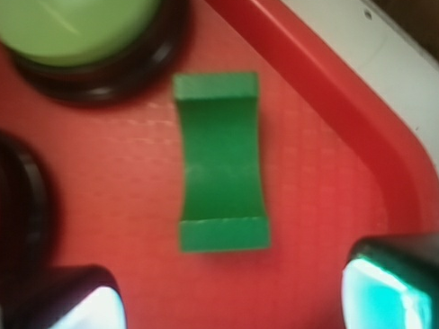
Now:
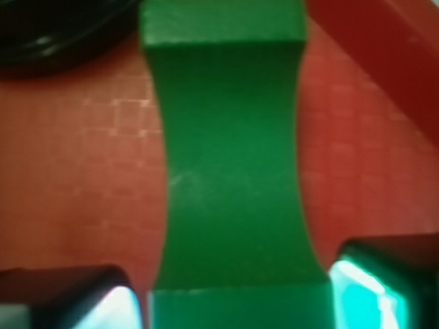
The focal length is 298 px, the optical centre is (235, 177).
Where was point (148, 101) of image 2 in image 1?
[171, 122]
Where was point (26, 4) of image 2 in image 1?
[99, 67]
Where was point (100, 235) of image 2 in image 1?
[142, 203]
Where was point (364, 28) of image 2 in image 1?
[302, 76]
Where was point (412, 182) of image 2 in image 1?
[334, 171]
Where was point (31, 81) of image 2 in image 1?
[94, 108]
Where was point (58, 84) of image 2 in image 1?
[112, 110]
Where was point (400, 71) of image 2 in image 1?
[325, 102]
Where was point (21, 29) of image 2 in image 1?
[94, 80]
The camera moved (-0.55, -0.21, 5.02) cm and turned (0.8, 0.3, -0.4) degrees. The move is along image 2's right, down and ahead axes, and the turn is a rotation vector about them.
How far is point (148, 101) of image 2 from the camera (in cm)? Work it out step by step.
In image 1: (171, 122)
Lens distortion: small
Corrected for the turn = (171, 122) rotated by (-0.8, -0.3, 0.4) degrees = (170, 126)
Parallax in y = 126 − 101 = 25 px
Pixels from centre = 126 − 177 = -51 px
Depth = (focal length × move down − pixels from centre × move ahead) ÷ parallax = (298 × (-0.21) − (-51) × 5.02) ÷ 25 = (-62.58 − (-256.02)) ÷ 25 = 193.44 ÷ 25 = 7.7 cm
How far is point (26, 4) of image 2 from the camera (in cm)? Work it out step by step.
In image 1: (99, 67)
Lens distortion: too large to triangulate
Depth ≈ 6.1 cm
